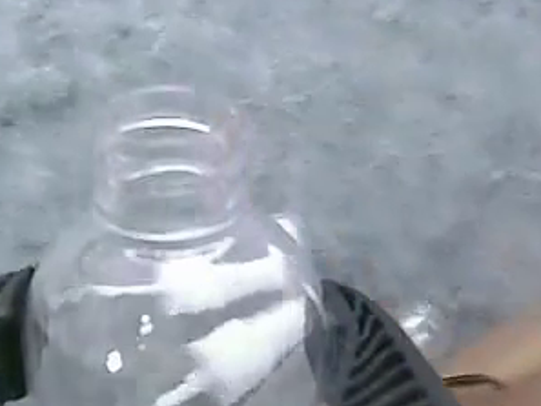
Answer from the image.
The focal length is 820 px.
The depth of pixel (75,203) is 24 cm.
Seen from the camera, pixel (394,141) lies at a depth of 27 cm.
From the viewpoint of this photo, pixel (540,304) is 26 cm away.
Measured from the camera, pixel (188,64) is 26 cm away.
